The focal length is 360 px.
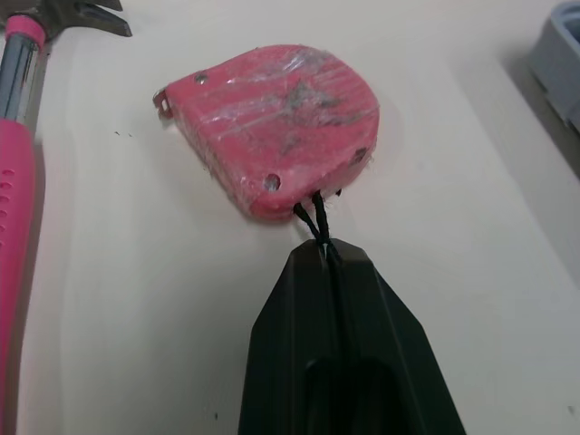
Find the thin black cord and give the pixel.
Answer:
(320,215)

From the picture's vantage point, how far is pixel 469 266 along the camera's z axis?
0.096 m

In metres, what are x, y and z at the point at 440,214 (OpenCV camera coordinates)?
(0.043, -0.001, 0.103)

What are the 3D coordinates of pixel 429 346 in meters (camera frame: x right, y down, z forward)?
(0.025, 0.023, 0.064)

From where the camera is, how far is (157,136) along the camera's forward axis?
0.377ft

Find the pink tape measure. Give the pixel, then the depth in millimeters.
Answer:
[272, 127], 107 millimeters

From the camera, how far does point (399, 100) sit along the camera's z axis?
4.84 inches

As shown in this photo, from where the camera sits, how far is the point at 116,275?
0.302 ft

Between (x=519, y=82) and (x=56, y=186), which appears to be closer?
(x=56, y=186)

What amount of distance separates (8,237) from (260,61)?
0.296 ft

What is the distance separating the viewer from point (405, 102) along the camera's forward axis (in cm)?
12.2

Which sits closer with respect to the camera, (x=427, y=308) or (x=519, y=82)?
(x=427, y=308)

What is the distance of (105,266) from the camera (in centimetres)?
9.3

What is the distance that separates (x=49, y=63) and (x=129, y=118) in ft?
0.137

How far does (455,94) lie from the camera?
12.4 centimetres

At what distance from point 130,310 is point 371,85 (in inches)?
4.13

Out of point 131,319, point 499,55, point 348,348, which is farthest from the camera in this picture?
point 499,55

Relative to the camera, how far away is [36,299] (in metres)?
0.088

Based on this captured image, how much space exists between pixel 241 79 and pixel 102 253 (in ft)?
0.225
